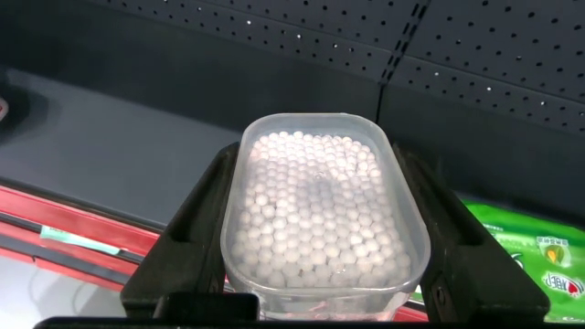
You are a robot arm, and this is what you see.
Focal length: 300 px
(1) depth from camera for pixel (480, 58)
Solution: 392 mm
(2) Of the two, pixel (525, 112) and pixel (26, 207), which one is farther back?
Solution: pixel (525, 112)
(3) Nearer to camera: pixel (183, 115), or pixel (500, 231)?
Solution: pixel (500, 231)
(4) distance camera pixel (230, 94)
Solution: 397 mm
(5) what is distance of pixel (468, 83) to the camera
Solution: 423 mm
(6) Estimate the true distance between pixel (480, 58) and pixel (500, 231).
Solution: 276 mm
